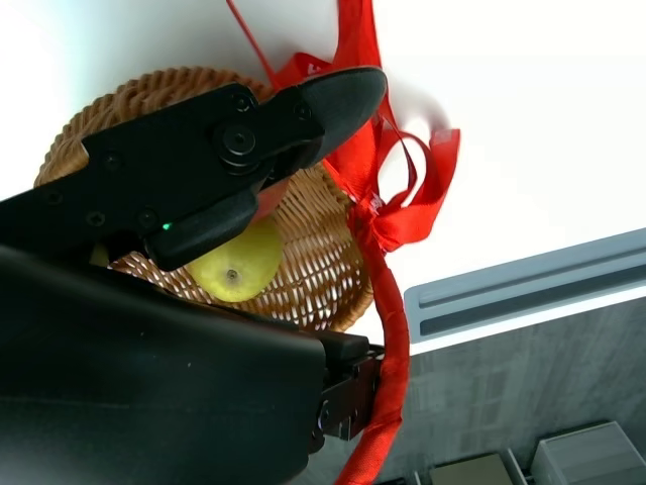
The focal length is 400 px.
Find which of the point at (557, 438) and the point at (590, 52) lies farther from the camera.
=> the point at (557, 438)
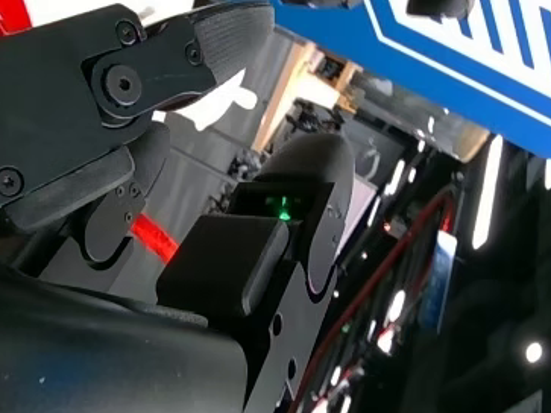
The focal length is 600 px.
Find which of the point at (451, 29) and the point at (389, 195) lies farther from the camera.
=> the point at (389, 195)
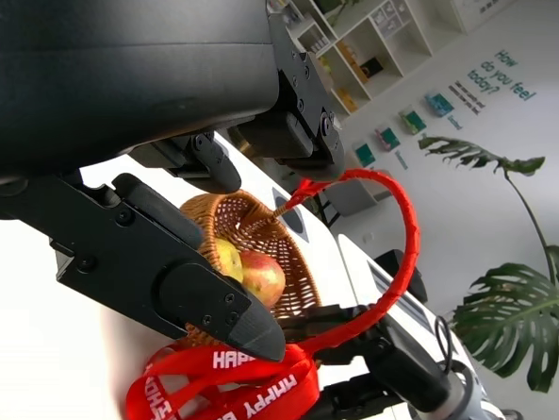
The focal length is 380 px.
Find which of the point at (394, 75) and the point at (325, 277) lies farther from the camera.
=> the point at (394, 75)
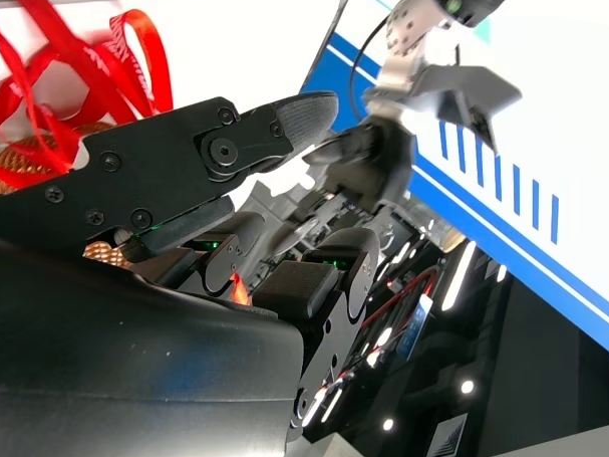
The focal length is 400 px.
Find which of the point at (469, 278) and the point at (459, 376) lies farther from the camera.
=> the point at (469, 278)
